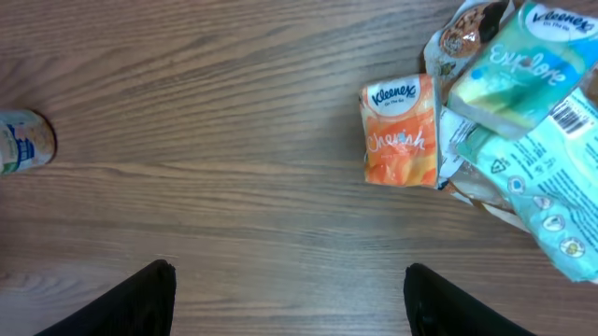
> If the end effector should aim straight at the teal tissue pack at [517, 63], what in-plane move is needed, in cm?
Right: 12.6 cm and up: 5.3 cm
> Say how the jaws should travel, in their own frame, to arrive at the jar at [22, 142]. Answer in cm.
Left: 28.7 cm, down: 3.6 cm and forward: 22.1 cm
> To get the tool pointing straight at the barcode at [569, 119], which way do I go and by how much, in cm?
Right: 16.4 cm and up: 2.2 cm
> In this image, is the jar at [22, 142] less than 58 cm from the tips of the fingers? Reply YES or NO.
YES
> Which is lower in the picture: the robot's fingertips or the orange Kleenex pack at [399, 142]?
The robot's fingertips
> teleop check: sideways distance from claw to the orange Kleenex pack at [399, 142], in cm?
Right: 7.1 cm
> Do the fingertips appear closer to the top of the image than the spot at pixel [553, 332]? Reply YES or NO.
YES
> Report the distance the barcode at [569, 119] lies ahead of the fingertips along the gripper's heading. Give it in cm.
10.6 cm
